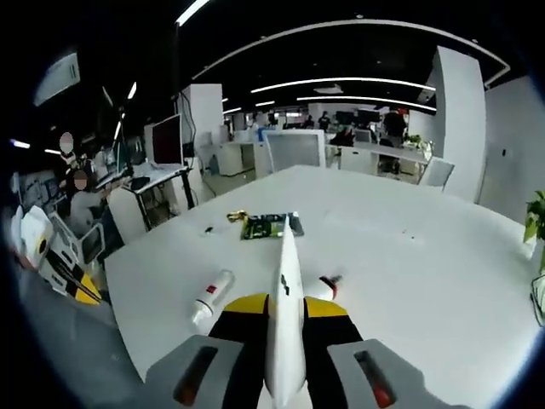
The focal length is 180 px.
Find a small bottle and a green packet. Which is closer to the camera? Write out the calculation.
Small bottle: at (209, 300), depth: about 23.9 cm
Green packet: at (261, 226), depth: about 48.1 cm
Depths: 23.9 < 48.1
Closer to the camera: small bottle
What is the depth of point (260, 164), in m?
3.142
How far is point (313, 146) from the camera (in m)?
1.136
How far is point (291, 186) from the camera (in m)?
0.770
